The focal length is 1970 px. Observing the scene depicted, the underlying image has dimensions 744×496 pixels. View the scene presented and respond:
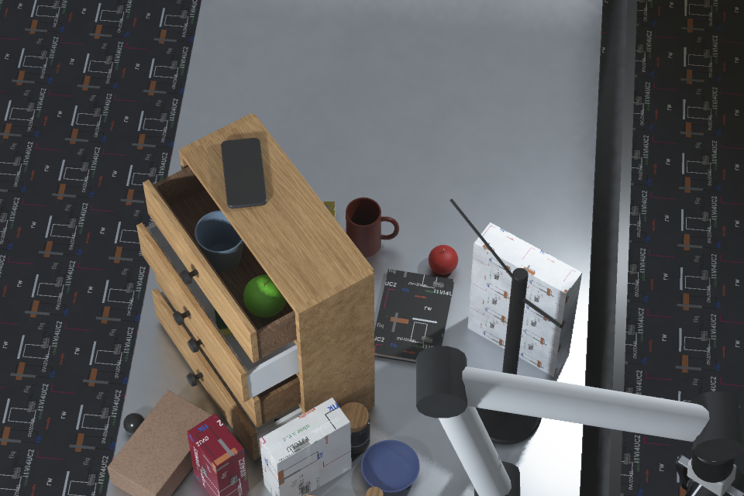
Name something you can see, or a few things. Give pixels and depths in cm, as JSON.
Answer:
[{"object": "phone", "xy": [243, 173], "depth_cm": 351.4}, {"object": "book", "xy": [411, 315], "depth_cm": 389.9}]

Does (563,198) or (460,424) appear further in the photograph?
(563,198)

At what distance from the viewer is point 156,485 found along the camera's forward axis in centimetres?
363.5

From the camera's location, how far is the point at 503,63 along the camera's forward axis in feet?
14.00

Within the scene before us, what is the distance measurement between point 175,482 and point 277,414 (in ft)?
0.78

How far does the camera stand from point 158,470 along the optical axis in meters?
3.65

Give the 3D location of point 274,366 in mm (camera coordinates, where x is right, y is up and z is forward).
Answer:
(-173, -212, 3498)

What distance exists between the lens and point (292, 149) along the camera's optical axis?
4.14m

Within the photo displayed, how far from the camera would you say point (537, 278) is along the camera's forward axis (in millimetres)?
3601

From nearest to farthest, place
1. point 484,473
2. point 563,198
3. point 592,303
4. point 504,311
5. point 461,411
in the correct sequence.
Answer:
point 461,411
point 484,473
point 504,311
point 563,198
point 592,303

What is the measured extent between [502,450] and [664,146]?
1.68m

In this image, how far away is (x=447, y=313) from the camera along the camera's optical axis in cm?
390.1

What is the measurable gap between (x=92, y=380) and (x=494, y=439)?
55.65 inches

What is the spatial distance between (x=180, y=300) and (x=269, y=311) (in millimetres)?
227

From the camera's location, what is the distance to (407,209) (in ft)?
13.31

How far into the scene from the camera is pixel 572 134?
13.652ft

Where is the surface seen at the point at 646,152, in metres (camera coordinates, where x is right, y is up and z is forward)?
(0.726, 0.253, 5.197)

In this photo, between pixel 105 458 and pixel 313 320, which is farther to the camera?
pixel 105 458
